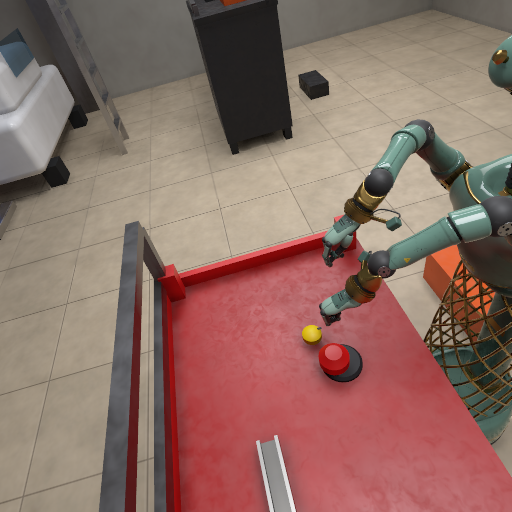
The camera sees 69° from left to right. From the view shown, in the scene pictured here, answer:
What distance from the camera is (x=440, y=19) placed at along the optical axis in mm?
5338

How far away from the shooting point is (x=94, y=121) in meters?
5.109

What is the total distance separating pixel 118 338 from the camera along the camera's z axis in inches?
30.69

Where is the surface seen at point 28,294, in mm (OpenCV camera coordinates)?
(-1687, 286, 2755)

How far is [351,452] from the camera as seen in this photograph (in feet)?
2.788

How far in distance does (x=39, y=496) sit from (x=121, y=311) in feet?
4.894

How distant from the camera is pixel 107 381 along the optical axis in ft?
6.835

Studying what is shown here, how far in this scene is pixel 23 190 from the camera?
401.1cm

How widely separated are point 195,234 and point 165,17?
12.899ft

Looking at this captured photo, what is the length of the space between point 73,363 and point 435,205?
2.569 meters

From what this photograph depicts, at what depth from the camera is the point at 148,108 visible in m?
5.062

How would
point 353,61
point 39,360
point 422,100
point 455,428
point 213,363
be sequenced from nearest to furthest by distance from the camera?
point 455,428, point 213,363, point 39,360, point 422,100, point 353,61

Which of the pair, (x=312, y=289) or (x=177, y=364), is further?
(x=312, y=289)

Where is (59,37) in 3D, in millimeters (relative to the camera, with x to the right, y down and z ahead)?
(-2512, -2793, 4749)

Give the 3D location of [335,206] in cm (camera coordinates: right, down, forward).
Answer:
(59.7, -37.2, 279.2)

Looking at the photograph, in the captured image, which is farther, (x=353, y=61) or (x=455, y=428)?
(x=353, y=61)

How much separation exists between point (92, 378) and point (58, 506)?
62.2cm

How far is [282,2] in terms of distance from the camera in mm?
5296

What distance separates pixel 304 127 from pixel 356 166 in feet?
3.100

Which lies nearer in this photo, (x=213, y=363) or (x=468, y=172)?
(x=468, y=172)

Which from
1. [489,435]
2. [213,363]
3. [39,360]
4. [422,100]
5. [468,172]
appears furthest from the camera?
[422,100]

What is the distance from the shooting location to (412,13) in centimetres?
574.2

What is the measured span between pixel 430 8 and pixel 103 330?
259.50 inches
